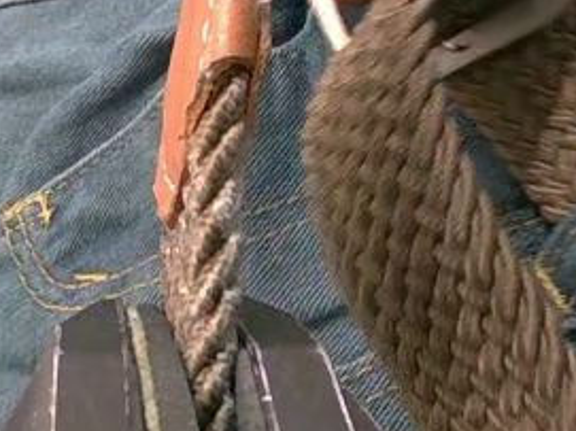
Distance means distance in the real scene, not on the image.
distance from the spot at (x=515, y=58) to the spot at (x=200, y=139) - 84 mm
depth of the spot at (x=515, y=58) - 152 mm
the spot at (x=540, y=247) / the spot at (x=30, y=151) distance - 148 mm
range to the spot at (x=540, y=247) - 143 mm
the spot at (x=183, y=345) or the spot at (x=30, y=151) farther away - The spot at (x=30, y=151)
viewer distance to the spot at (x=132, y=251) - 201 mm
